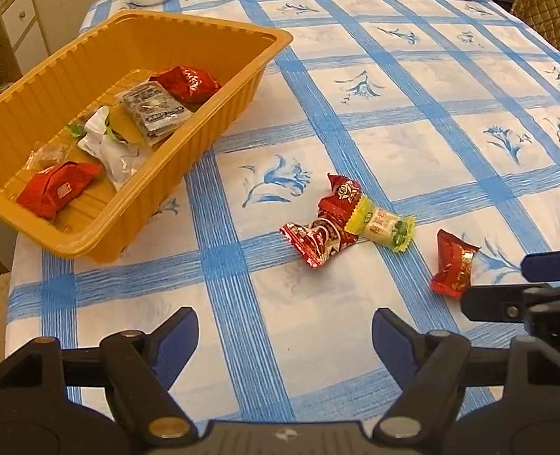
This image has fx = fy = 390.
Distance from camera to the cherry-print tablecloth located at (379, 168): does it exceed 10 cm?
I can't tell, because I don't see any cherry-print tablecloth.
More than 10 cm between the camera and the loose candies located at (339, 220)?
yes
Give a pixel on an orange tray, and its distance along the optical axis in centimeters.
(5, 132), 29 cm
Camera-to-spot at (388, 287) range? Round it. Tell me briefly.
Depth: 25 cm.
